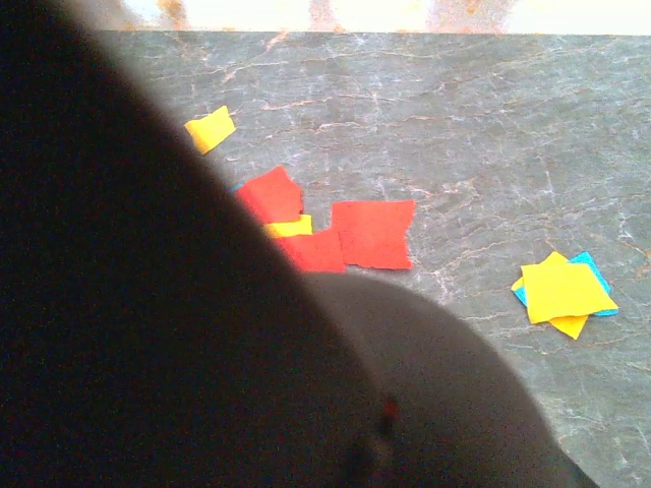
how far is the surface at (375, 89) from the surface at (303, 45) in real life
~116 millimetres
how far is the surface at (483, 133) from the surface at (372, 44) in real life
~173 millimetres
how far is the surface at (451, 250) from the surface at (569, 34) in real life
~297 millimetres
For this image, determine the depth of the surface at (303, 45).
~451 millimetres
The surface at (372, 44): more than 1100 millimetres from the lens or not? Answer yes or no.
No
